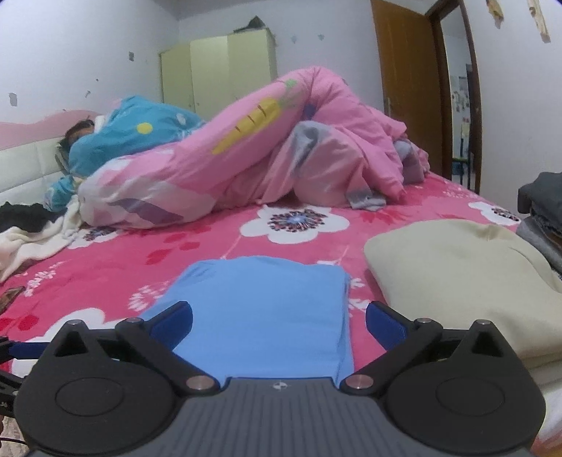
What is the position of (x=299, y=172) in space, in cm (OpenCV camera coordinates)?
(4.5, -13.8, 66.4)

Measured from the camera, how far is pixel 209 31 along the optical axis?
225.7 cm

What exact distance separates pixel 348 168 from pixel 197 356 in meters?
0.535

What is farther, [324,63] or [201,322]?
[324,63]

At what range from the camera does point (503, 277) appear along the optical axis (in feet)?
0.611

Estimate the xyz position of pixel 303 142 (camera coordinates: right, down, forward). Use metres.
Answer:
(0.054, -0.210, 0.645)

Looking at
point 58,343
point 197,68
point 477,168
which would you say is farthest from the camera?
point 197,68

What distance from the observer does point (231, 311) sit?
28.8 centimetres

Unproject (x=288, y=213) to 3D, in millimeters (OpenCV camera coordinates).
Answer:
(18, -36, 659)

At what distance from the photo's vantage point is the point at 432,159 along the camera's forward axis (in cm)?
230.5

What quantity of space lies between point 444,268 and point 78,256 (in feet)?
2.324

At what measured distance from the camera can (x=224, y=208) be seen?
2.391 feet

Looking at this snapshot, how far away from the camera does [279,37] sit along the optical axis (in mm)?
2258

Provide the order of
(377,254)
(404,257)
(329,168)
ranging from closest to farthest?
1. (404,257)
2. (377,254)
3. (329,168)

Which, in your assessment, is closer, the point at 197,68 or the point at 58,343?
the point at 58,343

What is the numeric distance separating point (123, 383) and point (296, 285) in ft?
0.910

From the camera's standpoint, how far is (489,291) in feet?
0.537

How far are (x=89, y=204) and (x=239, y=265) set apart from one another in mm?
609

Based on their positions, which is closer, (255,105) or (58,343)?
(58,343)

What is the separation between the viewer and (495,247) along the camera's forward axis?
0.251 metres

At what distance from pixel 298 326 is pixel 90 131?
1.358 metres

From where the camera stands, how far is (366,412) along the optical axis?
4.2 centimetres

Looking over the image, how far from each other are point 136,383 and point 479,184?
2315 millimetres
